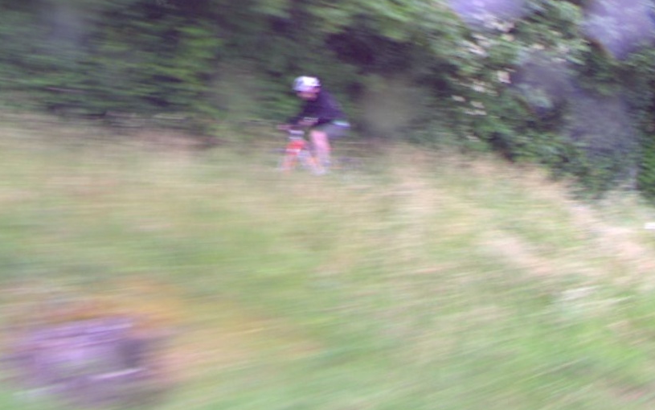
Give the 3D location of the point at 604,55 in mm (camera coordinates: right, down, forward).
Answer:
(5025, -2715, 16187)

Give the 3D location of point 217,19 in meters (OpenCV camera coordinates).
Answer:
(-1.65, -2.71, 11.94)

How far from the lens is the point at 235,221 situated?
6827 mm

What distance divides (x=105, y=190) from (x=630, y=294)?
172 inches

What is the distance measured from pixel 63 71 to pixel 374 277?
5.33m

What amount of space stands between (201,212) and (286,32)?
7.12m

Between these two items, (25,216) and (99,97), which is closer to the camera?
(25,216)

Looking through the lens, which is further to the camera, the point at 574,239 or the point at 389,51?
the point at 389,51

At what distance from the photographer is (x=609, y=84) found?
1632 centimetres

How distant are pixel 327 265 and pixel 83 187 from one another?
213 centimetres

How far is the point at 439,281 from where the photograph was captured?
22.2 feet

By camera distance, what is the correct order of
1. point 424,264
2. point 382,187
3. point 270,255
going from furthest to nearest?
1. point 382,187
2. point 424,264
3. point 270,255

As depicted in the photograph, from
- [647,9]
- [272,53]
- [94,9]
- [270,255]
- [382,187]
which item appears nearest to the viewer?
[270,255]

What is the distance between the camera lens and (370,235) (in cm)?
769

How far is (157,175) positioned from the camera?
6.94 metres

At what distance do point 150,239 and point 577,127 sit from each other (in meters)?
12.8

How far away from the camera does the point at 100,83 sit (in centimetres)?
1031

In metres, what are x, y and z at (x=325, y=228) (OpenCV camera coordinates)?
(-0.05, 0.21, 7.58)

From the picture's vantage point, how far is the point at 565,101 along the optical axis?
17004mm

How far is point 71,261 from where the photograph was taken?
18.0 feet

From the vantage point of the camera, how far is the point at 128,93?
1088cm

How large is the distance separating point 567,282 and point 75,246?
392 centimetres

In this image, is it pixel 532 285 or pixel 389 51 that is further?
pixel 389 51
